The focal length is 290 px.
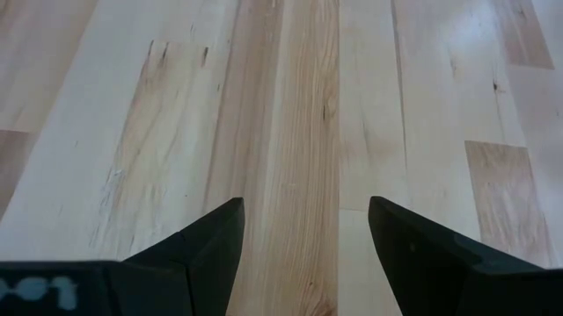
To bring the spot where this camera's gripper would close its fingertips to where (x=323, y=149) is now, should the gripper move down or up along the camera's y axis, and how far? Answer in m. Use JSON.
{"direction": "up", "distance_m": 0.026}

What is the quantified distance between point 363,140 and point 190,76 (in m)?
0.118

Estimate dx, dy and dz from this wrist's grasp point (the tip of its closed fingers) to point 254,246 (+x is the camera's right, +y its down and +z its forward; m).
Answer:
(-0.025, 0.026, 0.041)

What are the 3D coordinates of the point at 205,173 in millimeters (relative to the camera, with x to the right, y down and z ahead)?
(-44, 7, 161)

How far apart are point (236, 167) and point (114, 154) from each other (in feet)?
0.223

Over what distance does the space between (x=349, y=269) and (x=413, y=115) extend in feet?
0.367

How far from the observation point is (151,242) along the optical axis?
145 mm

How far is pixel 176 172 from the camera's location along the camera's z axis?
15.9cm

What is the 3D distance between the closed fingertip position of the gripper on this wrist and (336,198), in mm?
60

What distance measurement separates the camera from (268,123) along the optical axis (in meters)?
0.178

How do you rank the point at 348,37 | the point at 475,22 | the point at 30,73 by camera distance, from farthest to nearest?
the point at 475,22 > the point at 348,37 > the point at 30,73

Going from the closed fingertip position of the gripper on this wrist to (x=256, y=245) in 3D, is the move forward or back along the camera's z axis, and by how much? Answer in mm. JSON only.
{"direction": "forward", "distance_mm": 41}

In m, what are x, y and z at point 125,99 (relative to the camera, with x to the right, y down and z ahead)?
(-0.096, -0.037, 0.172)

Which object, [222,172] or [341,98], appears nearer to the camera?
[222,172]

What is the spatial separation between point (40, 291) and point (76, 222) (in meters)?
0.133

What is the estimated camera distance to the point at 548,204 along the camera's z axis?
18.1 cm

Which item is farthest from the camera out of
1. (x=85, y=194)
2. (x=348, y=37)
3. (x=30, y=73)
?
(x=348, y=37)

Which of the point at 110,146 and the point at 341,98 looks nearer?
the point at 110,146

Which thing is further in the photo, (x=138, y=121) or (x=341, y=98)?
(x=341, y=98)

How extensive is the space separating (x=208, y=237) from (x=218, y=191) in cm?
8.8

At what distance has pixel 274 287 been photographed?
144 mm

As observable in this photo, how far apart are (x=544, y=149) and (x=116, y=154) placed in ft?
0.912

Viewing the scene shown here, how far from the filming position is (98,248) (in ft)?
0.461

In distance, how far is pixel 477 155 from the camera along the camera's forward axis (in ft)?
0.618

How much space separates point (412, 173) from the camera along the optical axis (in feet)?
0.582

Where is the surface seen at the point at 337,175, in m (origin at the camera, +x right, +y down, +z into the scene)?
(0.032, 0.009, 0.171)

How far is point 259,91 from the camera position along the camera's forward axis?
0.185 m
